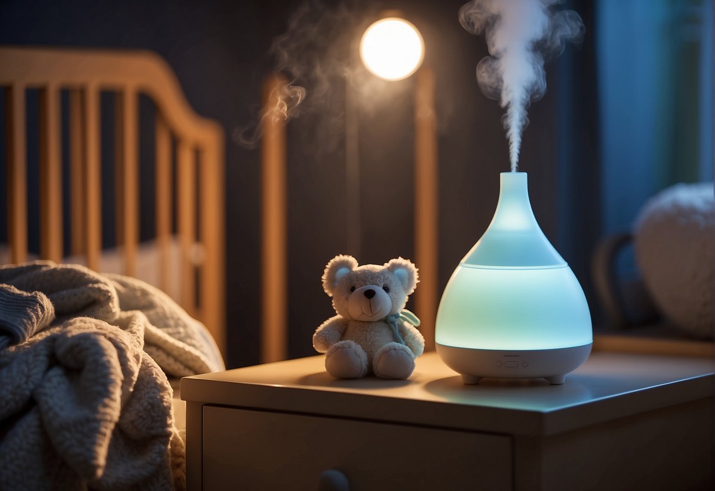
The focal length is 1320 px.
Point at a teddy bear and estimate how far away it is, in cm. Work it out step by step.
Pixel: (369, 319)
Opposite edges: (368, 265), (371, 372)
Span in pixels = √((371 - 368)² + (372 - 265)²) = 107 px
Actual span ≈ 12.0 cm
Depth = focal length × actual span / span in pixels = 1320 × 12.0 / 107 = 148.0 cm
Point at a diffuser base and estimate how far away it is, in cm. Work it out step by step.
Pixel: (514, 363)
Opposite edges: (440, 357), (583, 363)
Span in pixels = √((583 - 440)² + (363 - 357)²) = 143 px
Actual span ≈ 15.0 cm
Depth = focal length × actual span / span in pixels = 1320 × 15.0 / 143 = 138.5 cm
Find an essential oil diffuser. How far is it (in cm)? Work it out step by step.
Pixel: (513, 302)
Opposite edges: (512, 172), (513, 377)
Span in pixels = √((513 - 512)² + (377 - 172)²) = 205 px
Actual span ≈ 21.7 cm
Depth = focal length × actual span / span in pixels = 1320 × 21.7 / 205 = 139.7 cm
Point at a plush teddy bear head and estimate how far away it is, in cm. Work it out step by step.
Pixel: (369, 287)
Opposite edges: (322, 287), (416, 285)
Span in pixels = √((416 - 322)² + (287 - 285)²) = 94 px
Actual span ≈ 10.5 cm
Depth = focal length × actual span / span in pixels = 1320 × 10.5 / 94 = 147.4 cm
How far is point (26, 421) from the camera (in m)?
1.354
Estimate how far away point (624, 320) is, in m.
2.018
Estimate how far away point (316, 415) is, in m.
1.392
